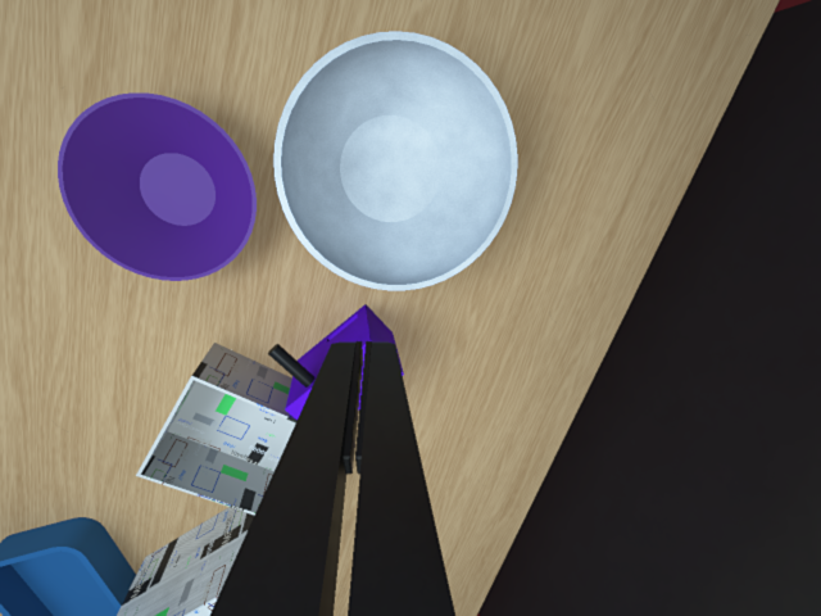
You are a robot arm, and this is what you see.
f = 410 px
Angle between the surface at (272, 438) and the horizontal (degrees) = 0
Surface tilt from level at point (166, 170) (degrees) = 0
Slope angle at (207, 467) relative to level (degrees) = 90
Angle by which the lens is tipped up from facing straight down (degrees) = 22
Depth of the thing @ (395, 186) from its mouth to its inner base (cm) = 5.2
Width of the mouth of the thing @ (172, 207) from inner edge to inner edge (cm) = 10.3
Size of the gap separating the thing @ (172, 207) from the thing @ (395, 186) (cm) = 2.1
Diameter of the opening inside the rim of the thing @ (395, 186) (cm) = 13.4
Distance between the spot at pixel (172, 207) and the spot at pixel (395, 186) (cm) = 15.0
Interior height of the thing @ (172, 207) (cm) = 2.6
